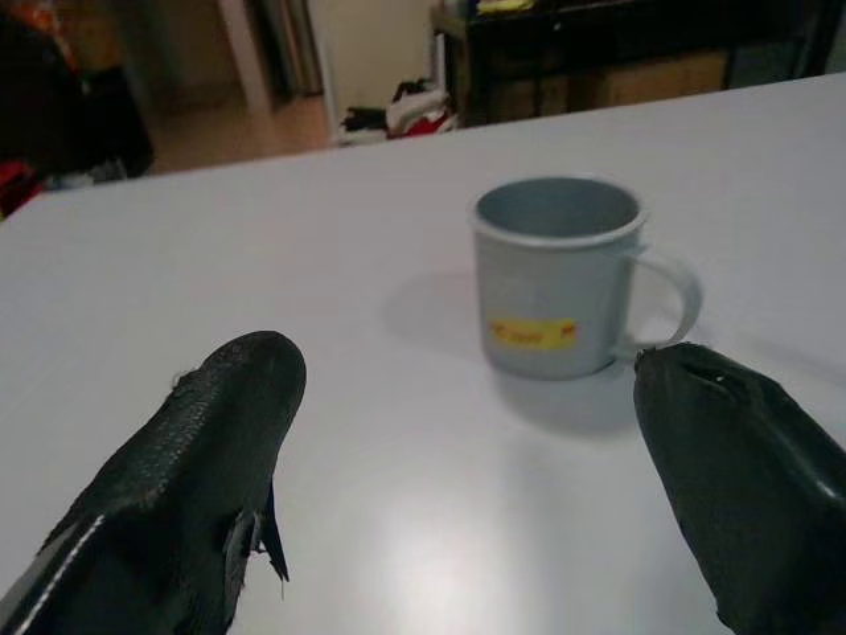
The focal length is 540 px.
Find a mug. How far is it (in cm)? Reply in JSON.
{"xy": [563, 279], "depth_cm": 23.5}
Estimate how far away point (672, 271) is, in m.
0.230
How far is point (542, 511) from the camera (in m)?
0.216
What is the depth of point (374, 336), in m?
0.324
